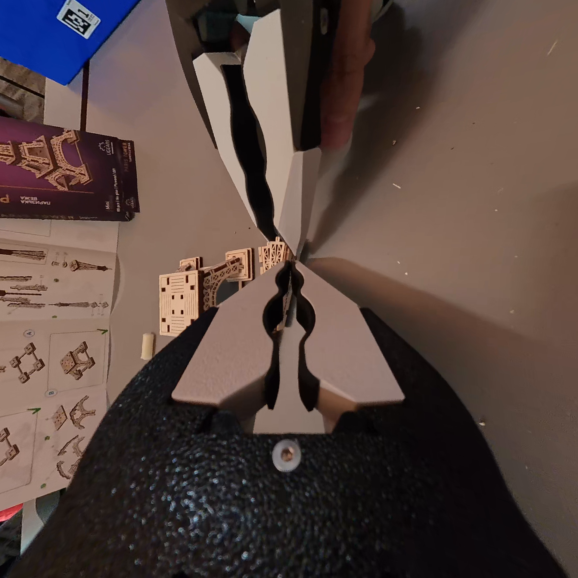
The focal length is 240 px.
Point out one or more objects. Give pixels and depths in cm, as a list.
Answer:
- instruction sheet (53, 344): 26.4 cm
- kit box (62, 175): 24.7 cm

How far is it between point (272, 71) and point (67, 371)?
34.9 centimetres

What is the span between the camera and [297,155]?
0.333 ft

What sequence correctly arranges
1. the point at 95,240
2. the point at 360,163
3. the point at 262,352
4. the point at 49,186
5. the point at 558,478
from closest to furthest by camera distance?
the point at 262,352
the point at 558,478
the point at 360,163
the point at 49,186
the point at 95,240

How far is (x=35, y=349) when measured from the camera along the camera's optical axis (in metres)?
0.26

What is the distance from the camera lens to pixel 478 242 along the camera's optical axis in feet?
0.39

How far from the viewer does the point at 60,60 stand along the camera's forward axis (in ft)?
1.12

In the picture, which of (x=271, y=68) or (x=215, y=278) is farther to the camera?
(x=215, y=278)

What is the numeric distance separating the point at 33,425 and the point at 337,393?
0.35 m

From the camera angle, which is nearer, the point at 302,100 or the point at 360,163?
the point at 302,100

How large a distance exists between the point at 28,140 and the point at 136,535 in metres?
0.35

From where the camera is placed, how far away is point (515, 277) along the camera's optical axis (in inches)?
4.42

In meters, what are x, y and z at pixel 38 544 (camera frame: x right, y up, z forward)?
(-0.043, -0.044, 0.041)

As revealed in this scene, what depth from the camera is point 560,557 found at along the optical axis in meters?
0.10

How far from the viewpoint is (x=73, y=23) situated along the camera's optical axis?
0.30 metres

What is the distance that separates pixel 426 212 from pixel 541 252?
51 millimetres

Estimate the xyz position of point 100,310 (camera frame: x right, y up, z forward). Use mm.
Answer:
(-225, -25, 288)

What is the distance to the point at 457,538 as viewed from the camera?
40mm
